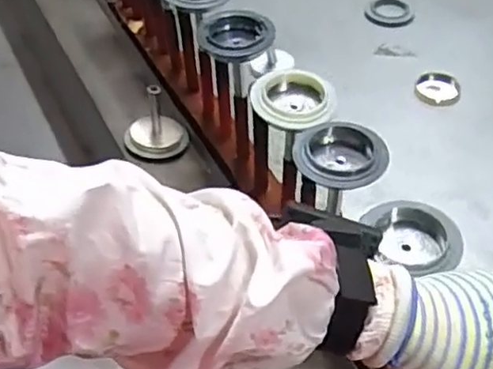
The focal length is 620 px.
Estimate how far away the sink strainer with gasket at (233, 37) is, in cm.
65.7
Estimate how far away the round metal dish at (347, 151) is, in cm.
53.4
